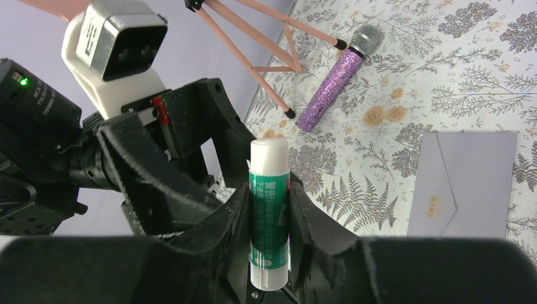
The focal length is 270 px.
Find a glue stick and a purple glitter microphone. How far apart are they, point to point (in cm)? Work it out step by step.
Glue stick: pixel (269, 158), depth ≈ 12.1 cm
Purple glitter microphone: pixel (364, 44), depth ≈ 50.9 cm
Gap in the image plane ≈ 27.3 cm
Depth gap = 50.9 - 12.1 = 38.8 cm
Distance = sqrt(gap in the image plane^2 + depth gap^2) = sqrt(27.3^2 + 38.8^2) = 47.4 cm
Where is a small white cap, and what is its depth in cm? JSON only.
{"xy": [269, 280], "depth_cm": 13.5}
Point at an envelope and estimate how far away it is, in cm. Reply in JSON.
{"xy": [467, 159], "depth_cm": 37.4}
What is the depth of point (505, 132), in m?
0.35
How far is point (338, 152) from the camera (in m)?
0.53
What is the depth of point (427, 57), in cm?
45.5
